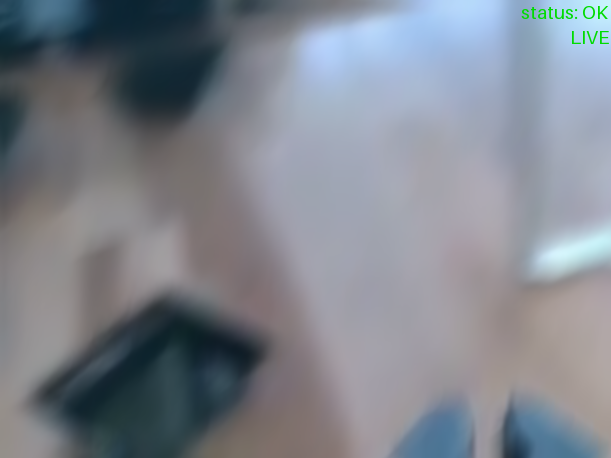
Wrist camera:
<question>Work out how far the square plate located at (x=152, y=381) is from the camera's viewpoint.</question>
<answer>27.1 cm.</answer>
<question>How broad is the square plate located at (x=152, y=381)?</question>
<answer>6.1 cm.</answer>
